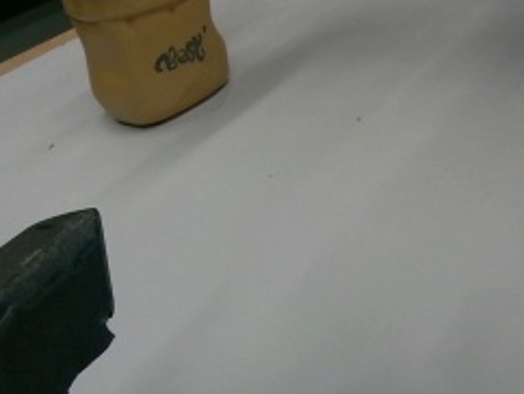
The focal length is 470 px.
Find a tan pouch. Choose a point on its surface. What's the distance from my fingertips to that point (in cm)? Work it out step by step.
Where the fingertips would meet: at (332, 277), depth: about 11.2 cm
Tan pouch: at (154, 48), depth: about 24.6 cm
Forward = object depth - fingertip depth = 24.6 - 11.2 = 13.4 cm
Right of the fingertips: about -8.1 cm
Down from the fingertips: about -11.3 cm
Distance = sqrt(forward^2 + right^2 + down^2) = sqrt(13.4^2 + (-8.1)^2 + (-11.3)^2) = 19.3 cm
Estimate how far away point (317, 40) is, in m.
0.33
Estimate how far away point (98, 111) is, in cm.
30.1
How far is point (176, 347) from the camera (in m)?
0.16
